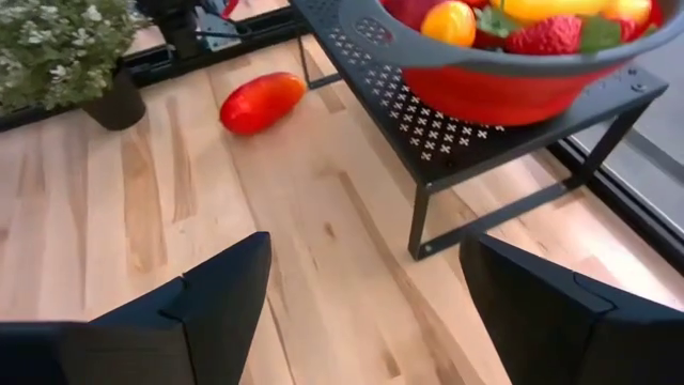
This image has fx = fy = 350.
Is the red fruit at pixel x=267, y=96 narrower than a width of 3 centimeters? (Y/N)
N
Look at the red fruit at pixel x=267, y=96: is the plant at pixel x=65, y=36 to its left or its right in the photo?
Left
To place the red fruit at pixel x=267, y=96 at the plant at pixel x=65, y=36, would a person move it down or up in the picture?
Up
